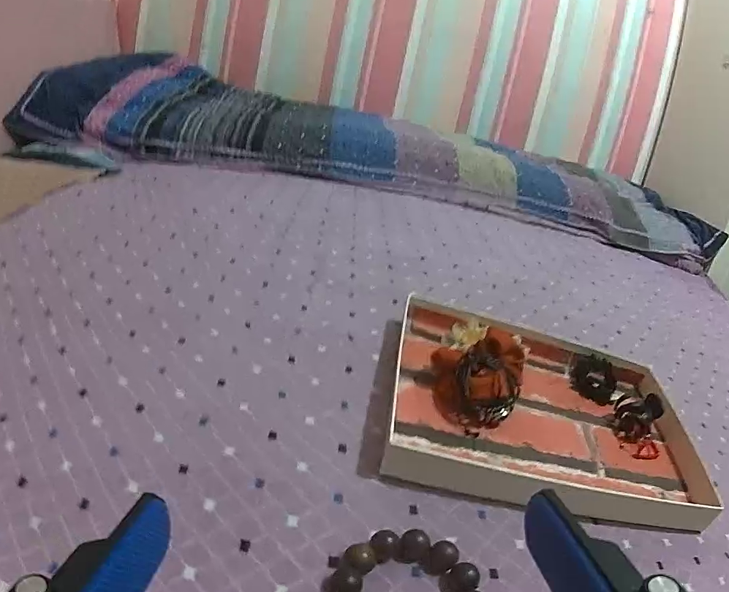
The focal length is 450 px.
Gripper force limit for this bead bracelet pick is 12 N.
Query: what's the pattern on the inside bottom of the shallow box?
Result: It has a red-orange brick wall pattern with grey mortar lines.
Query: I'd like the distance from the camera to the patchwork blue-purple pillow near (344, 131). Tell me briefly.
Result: Around 109.0 centimeters.
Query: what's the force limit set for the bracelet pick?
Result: 12 N
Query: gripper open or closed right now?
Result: The gripper is open, with its two fingers wide apart.
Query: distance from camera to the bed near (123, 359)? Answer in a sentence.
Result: I'd say 35.5 centimeters.
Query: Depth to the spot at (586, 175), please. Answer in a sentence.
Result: The spot at (586, 175) sits about 134.4 centimeters away.
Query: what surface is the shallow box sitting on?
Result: It's on a bed covered with a purple sheet.
